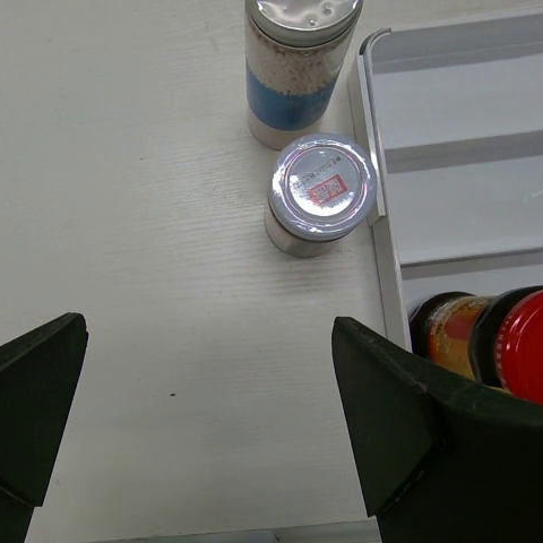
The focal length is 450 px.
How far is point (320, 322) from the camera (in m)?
0.34
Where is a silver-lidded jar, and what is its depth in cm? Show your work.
Location: (322, 192)
Opposite edges: (270, 188), (373, 204)
Size in the image = √((373 − 270)² + (204 − 188)²) = 104 px
Actual size ≈ 5.8 cm
Depth = focal length × actual size / size in the image = 450 × 5.8 / 104 = 25.1 cm
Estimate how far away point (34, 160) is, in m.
0.36
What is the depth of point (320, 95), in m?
0.27
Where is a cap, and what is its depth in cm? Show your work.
Location: (300, 23)
Opposite edges: (256, 23), (354, 23)
Size in the image = 354 − 256 = 98 px
Actual size ≈ 4.7 cm
Depth = focal length × actual size / size in the image = 450 × 4.7 / 98 = 21.6 cm
